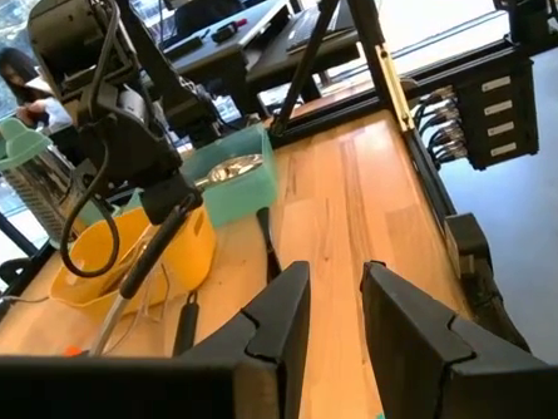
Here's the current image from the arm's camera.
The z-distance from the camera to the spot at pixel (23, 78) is 240 centimetres.
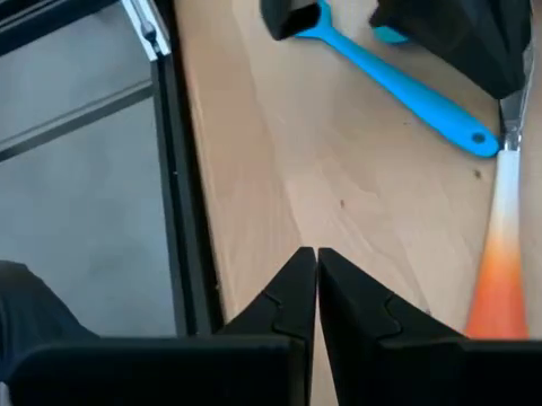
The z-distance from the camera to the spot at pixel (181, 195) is 23 centimetres.
